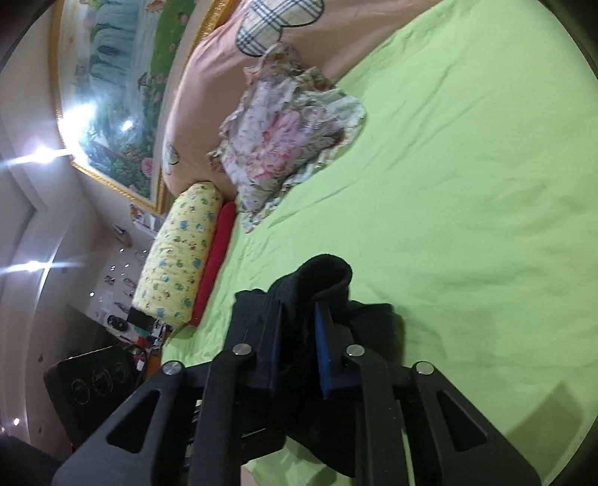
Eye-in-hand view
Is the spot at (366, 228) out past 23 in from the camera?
no

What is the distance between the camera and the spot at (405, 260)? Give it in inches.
Looks like 6.9 in.

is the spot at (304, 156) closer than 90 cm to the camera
yes

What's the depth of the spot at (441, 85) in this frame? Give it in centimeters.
The spot at (441, 85) sits about 18.7 cm away.

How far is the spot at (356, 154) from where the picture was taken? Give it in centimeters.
Its depth is about 32.4 cm.

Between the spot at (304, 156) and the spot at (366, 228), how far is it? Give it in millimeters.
246 mm or so.

